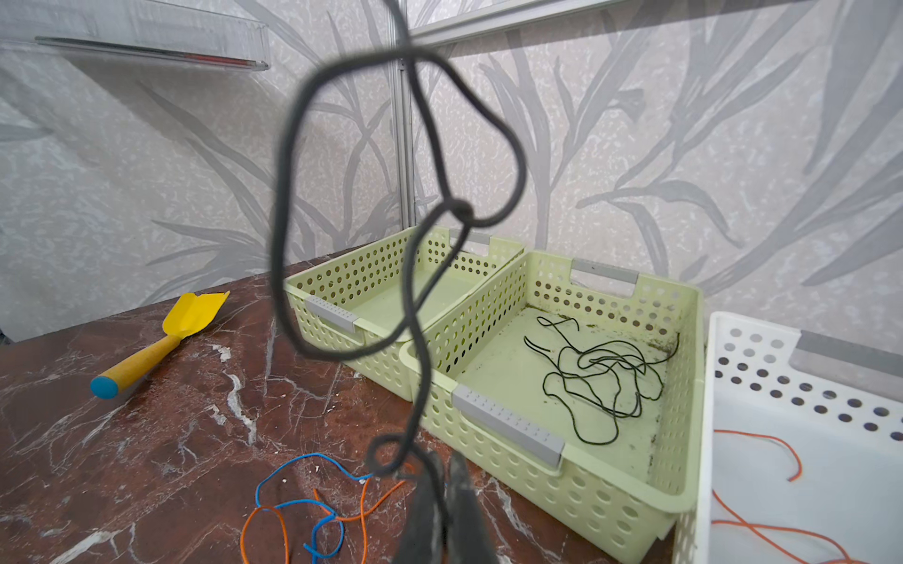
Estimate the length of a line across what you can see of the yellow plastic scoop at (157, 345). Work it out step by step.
Physical size ~ 19.2 cm
Edge pixels: (101, 398), (212, 294)
Size in pixels = sqrt((212 - 101)**2 + (398 - 294)**2) = 152 px
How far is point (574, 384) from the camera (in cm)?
34.8
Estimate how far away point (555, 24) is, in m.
0.475
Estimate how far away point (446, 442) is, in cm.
28.4
